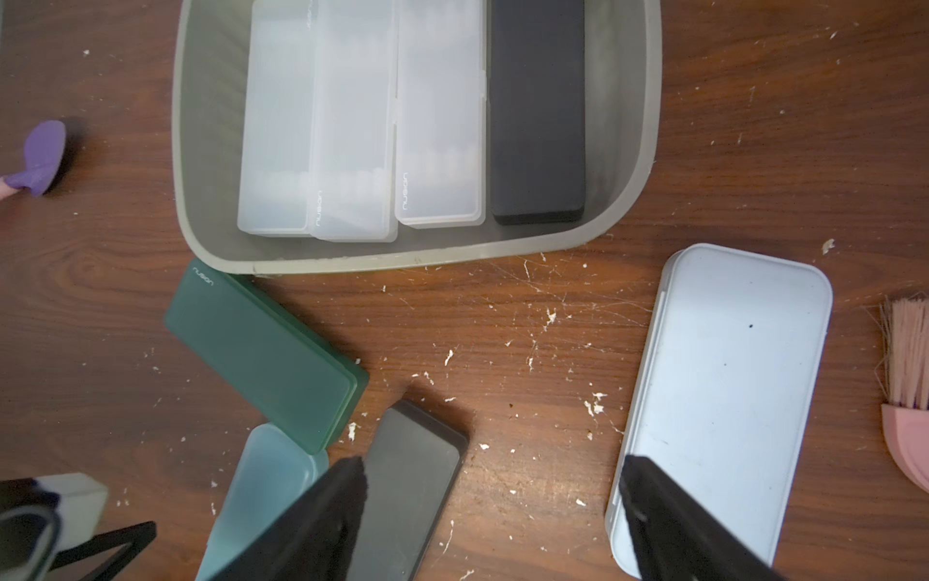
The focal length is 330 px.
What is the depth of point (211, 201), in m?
0.27
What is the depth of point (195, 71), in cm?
27.7
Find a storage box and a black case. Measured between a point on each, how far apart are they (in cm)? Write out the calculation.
Storage box: pixel (624, 25), depth ≈ 21.6 cm
Black case: pixel (537, 184), depth ≈ 22.6 cm
Difference in the image plane ≈ 11.1 cm
Depth difference = 22.6 - 21.6 = 1.0 cm
Straight-line distance = √(difference in the image plane² + depth difference²) = √(11.1² + 1.0²) = 11.1 cm
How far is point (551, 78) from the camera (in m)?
0.23
